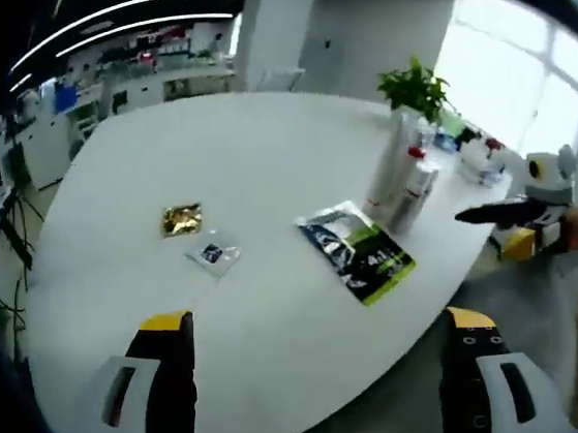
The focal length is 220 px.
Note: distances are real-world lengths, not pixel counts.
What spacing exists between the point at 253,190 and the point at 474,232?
0.49 meters

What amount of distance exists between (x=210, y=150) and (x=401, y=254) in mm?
444

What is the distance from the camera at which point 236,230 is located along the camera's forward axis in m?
0.30

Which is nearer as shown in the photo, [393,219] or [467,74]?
[393,219]

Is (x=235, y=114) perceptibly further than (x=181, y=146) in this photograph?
Yes

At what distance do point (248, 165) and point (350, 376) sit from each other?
0.40 metres

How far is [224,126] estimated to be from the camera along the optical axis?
1.942 ft

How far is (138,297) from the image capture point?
0.652 feet

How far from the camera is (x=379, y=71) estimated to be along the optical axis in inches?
80.82

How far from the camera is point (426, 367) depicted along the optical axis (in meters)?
0.17

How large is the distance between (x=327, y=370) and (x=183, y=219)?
0.890 ft

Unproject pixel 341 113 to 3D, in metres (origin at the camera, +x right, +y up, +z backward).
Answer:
(0.233, 0.478, -0.908)

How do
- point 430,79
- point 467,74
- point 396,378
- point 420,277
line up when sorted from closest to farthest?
point 396,378
point 420,277
point 430,79
point 467,74

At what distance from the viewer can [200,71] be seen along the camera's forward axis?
200.2cm

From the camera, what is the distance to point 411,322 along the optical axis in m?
0.21

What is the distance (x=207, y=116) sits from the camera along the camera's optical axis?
0.66 meters

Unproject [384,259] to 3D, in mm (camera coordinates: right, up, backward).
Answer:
(132, -61, -282)
